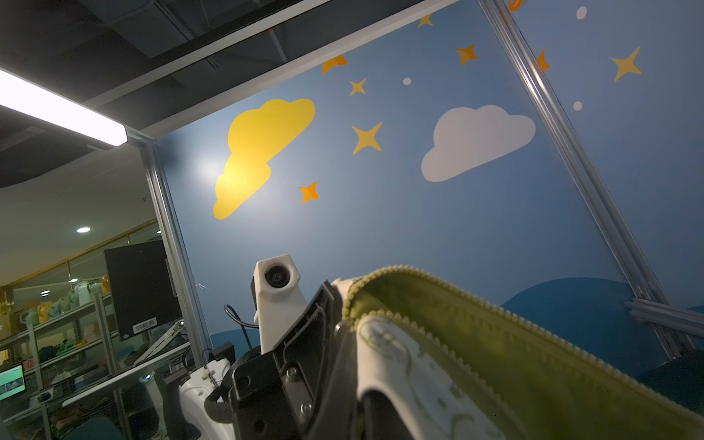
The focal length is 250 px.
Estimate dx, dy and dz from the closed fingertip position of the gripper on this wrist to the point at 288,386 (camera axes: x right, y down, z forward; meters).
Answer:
(-0.039, 0.056, 0.057)

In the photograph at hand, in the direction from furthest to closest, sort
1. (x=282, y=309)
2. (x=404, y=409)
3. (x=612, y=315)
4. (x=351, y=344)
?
(x=612, y=315) → (x=282, y=309) → (x=351, y=344) → (x=404, y=409)

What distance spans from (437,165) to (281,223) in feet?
1.444

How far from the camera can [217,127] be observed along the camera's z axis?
28.05 inches

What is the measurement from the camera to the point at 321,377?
0.439 ft

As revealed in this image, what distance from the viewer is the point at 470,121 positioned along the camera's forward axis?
0.664 m

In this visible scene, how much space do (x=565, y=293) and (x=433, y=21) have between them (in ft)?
2.473

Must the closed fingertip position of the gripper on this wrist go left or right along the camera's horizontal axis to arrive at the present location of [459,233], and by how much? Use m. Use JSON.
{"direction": "right", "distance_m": 0.269}

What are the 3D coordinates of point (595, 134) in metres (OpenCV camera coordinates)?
(0.552, -0.142, 0.565)

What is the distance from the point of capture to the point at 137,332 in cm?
66.5

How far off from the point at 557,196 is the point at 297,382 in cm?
72.9

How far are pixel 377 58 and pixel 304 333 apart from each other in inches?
28.65

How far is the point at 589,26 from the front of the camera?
19.45 inches

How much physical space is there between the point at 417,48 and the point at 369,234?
50.7cm

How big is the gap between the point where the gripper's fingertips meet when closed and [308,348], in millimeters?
71

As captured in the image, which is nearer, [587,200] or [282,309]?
[282,309]

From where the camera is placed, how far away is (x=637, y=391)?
95mm

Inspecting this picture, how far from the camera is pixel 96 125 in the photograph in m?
0.552

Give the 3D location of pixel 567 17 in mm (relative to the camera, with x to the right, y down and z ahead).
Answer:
(458, -369, 529)

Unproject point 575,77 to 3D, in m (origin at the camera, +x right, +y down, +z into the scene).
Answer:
(0.503, -0.262, 0.561)

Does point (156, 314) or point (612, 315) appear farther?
point (156, 314)

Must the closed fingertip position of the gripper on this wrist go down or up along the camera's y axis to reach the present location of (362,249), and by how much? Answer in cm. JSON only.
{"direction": "down", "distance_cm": 6.6}

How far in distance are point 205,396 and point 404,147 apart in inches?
24.10

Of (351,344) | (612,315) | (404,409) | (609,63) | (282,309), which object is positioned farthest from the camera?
(612,315)

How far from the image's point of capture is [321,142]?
2.250ft

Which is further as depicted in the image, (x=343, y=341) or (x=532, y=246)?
(x=532, y=246)

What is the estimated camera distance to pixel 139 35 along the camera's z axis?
1765mm
